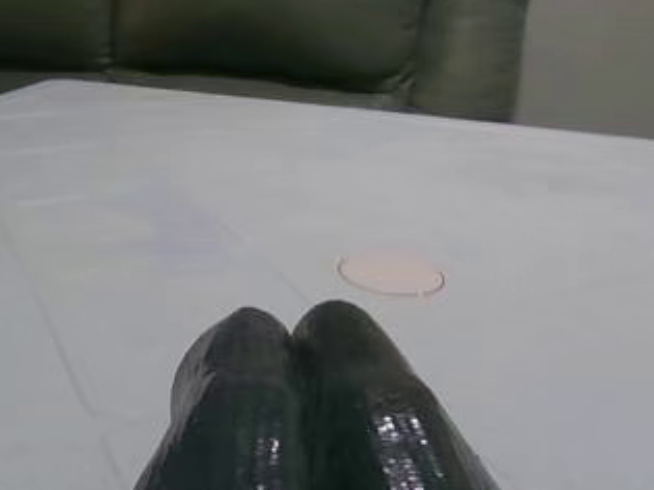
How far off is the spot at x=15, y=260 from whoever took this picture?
about 0.375 m
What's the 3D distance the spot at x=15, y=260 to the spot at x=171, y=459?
about 0.333 m
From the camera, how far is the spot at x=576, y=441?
about 0.280 m
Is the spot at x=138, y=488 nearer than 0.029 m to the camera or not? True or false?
false
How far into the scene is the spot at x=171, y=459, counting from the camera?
about 0.068 m
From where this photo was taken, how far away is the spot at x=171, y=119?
about 0.698 m
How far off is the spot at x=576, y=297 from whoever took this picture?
about 0.396 m
